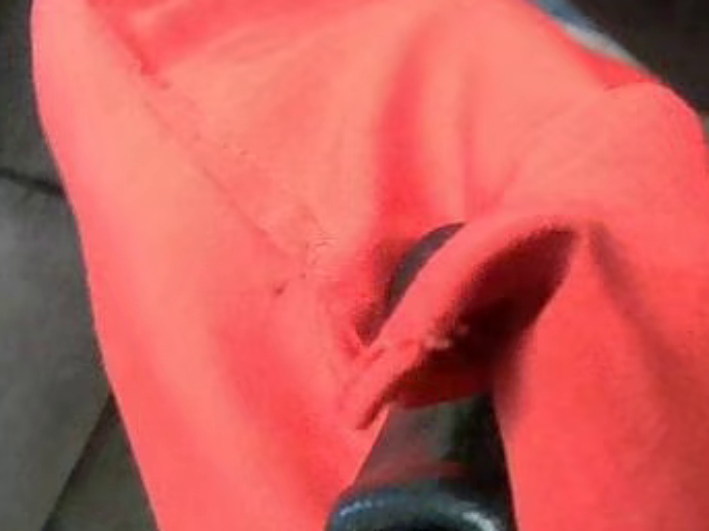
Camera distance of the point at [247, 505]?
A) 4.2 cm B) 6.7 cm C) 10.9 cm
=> C)
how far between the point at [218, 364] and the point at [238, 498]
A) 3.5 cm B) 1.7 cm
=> B)
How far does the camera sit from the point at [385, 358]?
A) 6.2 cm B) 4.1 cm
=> A)
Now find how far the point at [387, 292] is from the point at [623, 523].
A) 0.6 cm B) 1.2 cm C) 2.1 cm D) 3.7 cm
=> D)
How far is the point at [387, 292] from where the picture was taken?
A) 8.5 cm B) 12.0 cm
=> A)
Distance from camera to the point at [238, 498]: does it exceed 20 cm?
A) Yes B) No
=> B)
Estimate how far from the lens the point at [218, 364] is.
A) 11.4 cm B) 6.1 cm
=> A)
